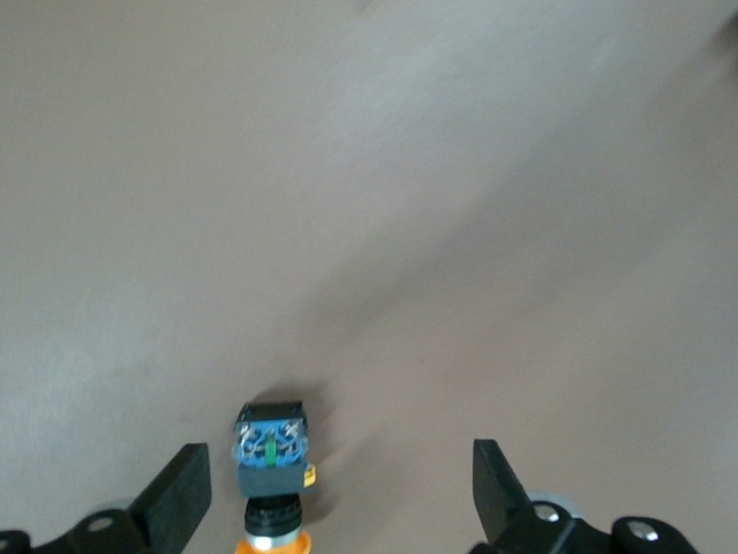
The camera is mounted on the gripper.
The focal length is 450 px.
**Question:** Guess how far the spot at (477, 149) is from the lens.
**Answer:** 25cm, roughly.

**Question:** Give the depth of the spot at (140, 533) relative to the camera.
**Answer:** 10cm from the camera.

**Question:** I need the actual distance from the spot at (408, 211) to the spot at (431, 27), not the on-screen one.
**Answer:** It's about 10cm.

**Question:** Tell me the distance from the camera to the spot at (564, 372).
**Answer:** The spot at (564, 372) sits about 27cm away.

